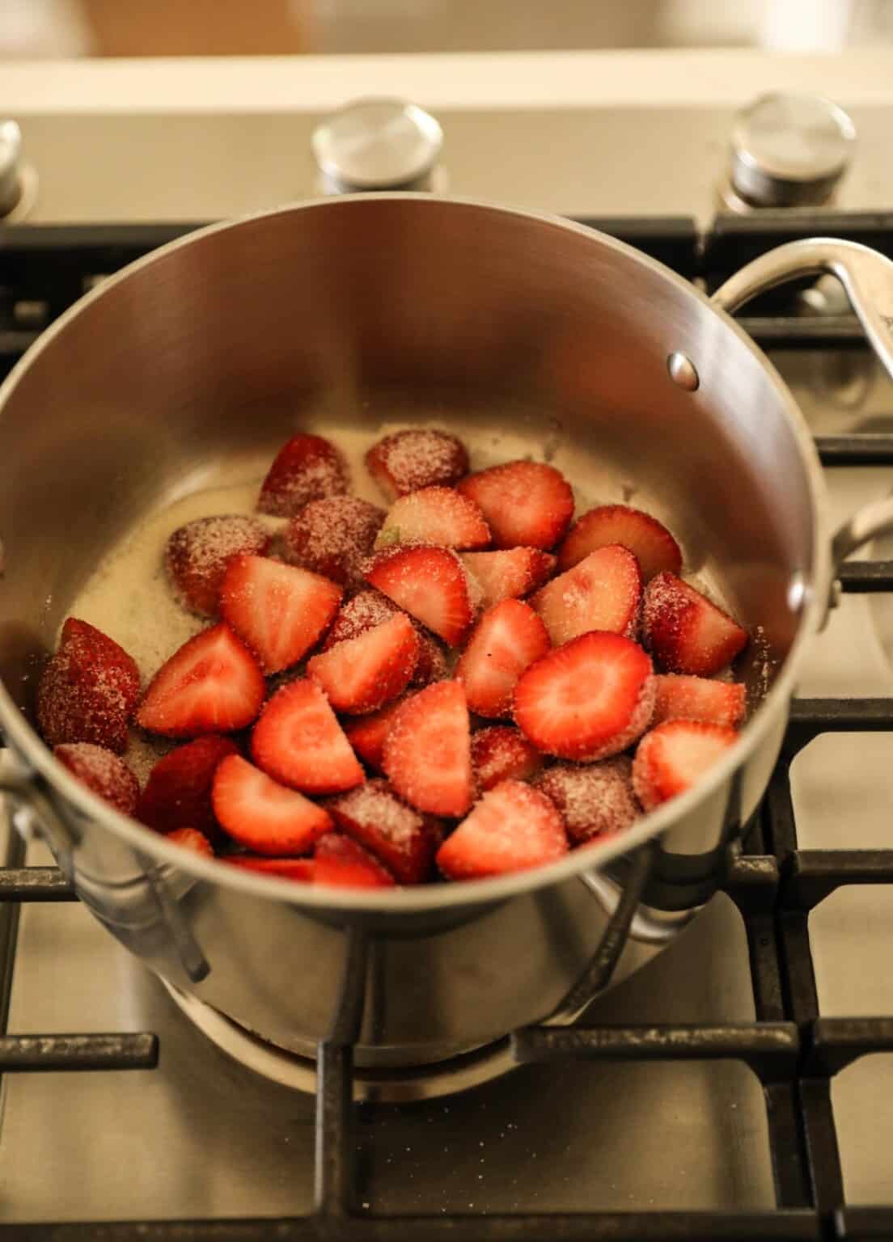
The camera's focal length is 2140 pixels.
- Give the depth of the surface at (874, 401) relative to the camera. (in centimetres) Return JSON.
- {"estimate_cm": 61.8}
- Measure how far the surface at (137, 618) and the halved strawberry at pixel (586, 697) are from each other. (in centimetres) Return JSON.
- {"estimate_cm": 13.6}
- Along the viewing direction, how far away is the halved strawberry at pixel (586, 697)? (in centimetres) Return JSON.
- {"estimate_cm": 52.3}
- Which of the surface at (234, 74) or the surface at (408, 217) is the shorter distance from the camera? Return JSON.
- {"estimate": "surface at (408, 217)"}
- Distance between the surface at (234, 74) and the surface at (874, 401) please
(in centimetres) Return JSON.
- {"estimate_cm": 22.4}
